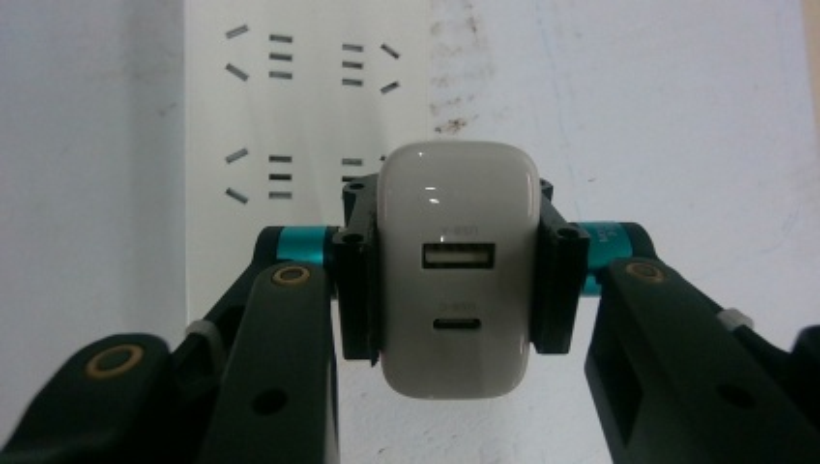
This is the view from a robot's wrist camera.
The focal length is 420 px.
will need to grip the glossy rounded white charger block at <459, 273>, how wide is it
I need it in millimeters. Close to 31 millimeters.
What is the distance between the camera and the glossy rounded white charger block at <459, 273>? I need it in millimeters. The camera is 88 millimeters from the glossy rounded white charger block at <459, 273>.
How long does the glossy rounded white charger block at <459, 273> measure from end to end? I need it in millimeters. I make the glossy rounded white charger block at <459, 273> about 57 millimeters.
